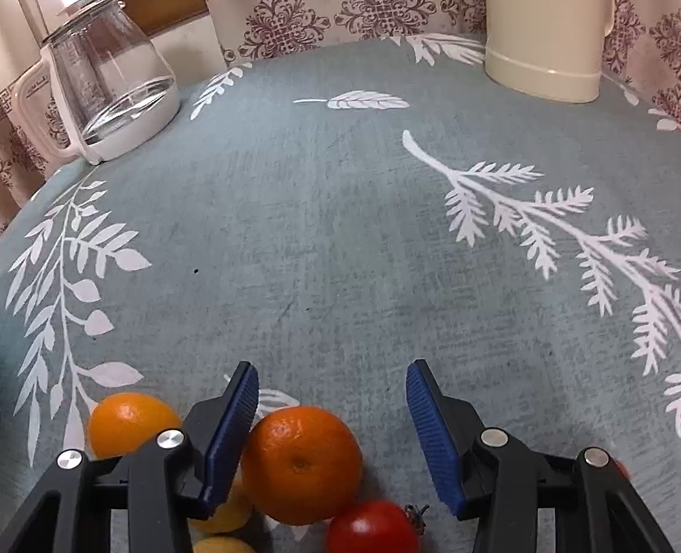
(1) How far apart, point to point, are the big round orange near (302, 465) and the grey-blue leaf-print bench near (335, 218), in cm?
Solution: 13.6 cm
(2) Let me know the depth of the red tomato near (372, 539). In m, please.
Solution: 0.080 m
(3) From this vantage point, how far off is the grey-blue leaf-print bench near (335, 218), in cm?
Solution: 19.7 cm
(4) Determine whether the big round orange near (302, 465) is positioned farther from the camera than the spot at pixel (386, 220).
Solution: no
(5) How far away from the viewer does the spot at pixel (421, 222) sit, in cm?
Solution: 18.4 cm
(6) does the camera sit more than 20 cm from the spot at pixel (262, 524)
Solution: no
